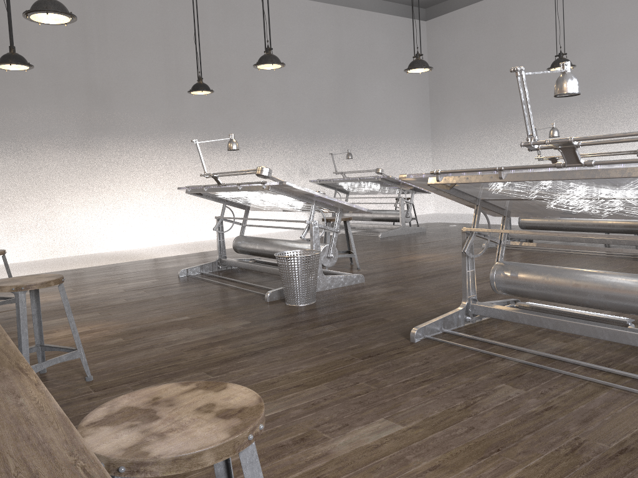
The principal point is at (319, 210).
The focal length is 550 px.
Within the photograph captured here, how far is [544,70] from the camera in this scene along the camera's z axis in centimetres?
1029

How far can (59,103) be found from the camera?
797 cm

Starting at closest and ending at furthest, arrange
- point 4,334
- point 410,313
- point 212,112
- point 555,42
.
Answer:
point 4,334, point 410,313, point 212,112, point 555,42

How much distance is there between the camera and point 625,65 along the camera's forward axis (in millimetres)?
9124

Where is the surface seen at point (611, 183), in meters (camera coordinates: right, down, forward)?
(1.26, -0.12, 2.38)

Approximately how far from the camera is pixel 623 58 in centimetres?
914

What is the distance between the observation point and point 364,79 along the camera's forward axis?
11407 mm

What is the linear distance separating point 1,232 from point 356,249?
15.9 feet

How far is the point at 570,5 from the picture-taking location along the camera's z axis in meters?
9.79

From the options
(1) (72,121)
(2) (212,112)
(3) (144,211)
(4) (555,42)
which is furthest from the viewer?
(4) (555,42)

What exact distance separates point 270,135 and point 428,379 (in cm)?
805

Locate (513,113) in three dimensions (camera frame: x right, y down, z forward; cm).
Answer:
(383, -190, 1087)

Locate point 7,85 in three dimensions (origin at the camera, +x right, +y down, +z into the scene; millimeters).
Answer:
(-4274, -1713, 7578)

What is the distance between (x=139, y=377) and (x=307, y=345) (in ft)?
2.92

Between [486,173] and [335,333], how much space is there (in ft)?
4.24

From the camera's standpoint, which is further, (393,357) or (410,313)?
(410,313)

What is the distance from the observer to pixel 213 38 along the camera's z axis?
9.39 metres

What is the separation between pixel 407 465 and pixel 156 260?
229 inches

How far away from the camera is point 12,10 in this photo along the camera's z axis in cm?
760

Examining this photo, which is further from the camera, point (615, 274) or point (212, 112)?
point (212, 112)

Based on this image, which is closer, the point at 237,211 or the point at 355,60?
the point at 237,211

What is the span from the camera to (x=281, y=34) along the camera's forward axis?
402 inches

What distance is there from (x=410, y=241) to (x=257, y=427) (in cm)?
681
